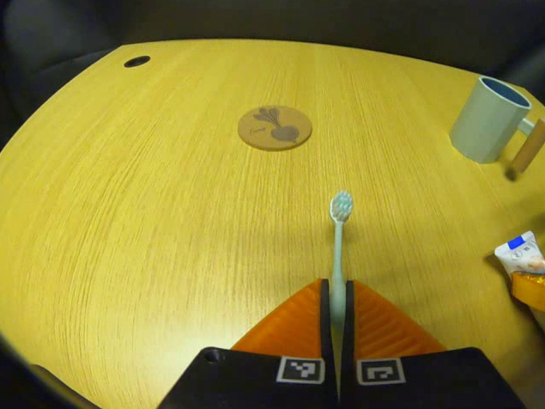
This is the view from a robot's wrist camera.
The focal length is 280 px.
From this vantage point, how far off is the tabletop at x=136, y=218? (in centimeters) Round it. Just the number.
20

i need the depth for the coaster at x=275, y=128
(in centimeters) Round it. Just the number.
27

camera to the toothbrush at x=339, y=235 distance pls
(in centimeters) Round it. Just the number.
17

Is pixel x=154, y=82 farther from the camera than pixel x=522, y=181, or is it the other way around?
pixel x=154, y=82

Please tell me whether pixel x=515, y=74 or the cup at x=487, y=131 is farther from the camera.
pixel x=515, y=74

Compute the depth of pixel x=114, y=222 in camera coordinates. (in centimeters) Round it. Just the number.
20

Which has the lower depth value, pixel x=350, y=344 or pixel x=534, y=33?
pixel x=350, y=344

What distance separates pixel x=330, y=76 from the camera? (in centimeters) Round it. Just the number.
37

